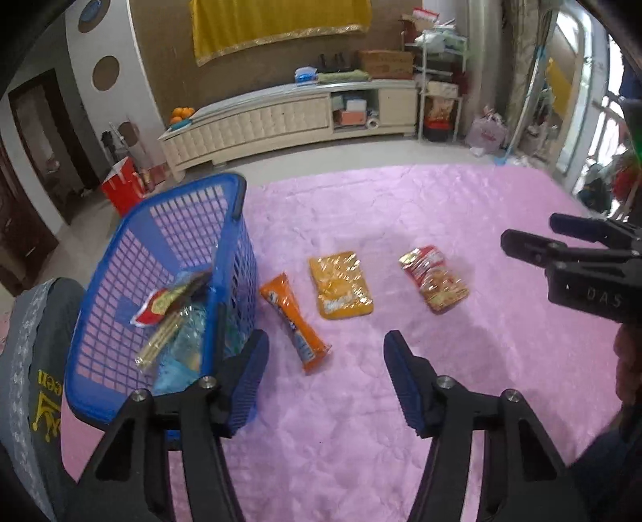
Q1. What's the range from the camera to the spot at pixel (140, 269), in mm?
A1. Around 246 millimeters

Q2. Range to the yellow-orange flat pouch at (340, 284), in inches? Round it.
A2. Around 11 inches

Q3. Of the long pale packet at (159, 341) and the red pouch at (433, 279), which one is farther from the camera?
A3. The red pouch

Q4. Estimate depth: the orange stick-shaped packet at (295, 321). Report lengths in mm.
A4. Around 230 millimeters

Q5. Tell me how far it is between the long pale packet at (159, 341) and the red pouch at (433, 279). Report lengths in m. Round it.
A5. Around 0.30 meters

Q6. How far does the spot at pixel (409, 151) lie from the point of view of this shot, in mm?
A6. Around 1304 millimeters

